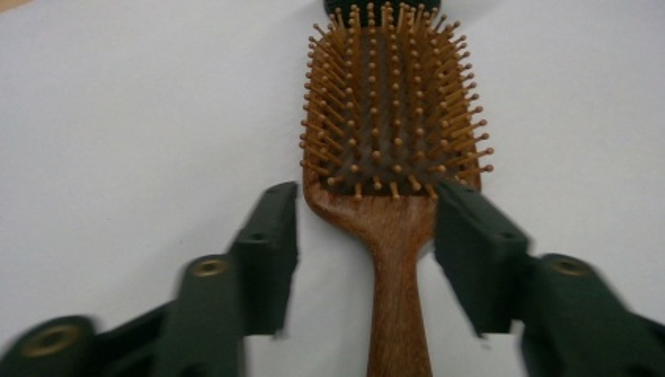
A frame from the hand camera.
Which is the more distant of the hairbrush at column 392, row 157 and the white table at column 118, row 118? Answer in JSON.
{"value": "white table"}

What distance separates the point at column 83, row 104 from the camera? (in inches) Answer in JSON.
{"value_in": 8.1}

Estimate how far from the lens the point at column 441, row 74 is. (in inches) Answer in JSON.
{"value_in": 6.7}

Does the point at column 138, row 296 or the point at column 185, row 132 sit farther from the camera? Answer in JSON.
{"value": "point at column 185, row 132"}

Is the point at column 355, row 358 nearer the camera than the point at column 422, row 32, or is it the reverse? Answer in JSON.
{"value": "point at column 355, row 358"}

